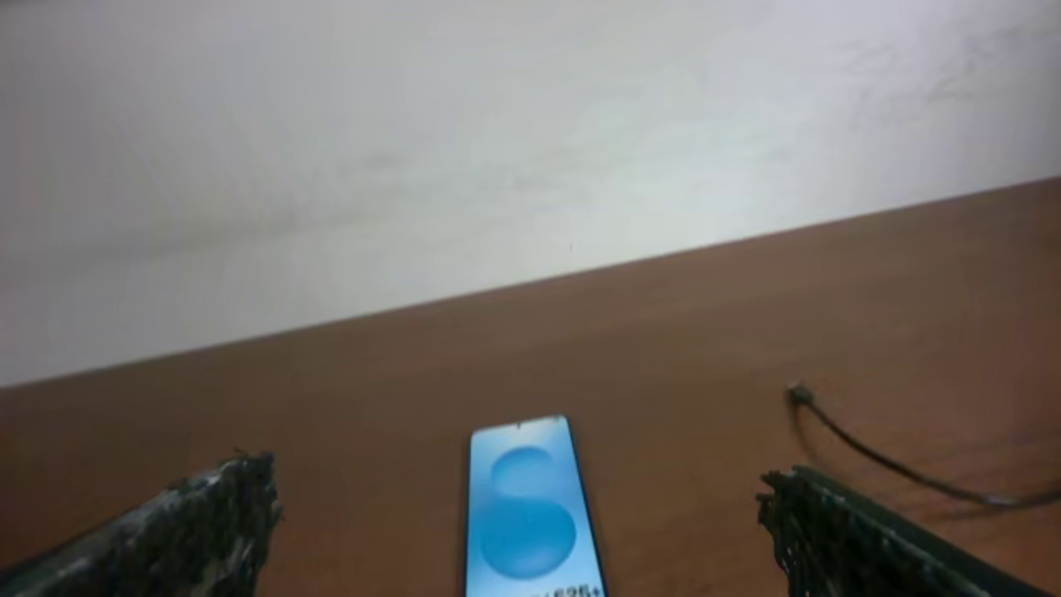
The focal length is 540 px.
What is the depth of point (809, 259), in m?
0.593
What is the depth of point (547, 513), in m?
0.325
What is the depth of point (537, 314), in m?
0.572
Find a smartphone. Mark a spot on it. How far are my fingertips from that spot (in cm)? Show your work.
Where the fingertips would meet: pixel (525, 490), depth ≈ 9.5 cm
Smartphone: pixel (532, 548), depth ≈ 30.5 cm
Ahead = object depth - fingertip depth = 30.5 - 9.5 = 21.0 cm
Right of the fingertips ≈ 0.2 cm
Down from the fingertips ≈ 10.7 cm
Straight-line distance = √(ahead² + right² + down²) = √(21.0² + 0.2² + 10.7²) = 23.6 cm
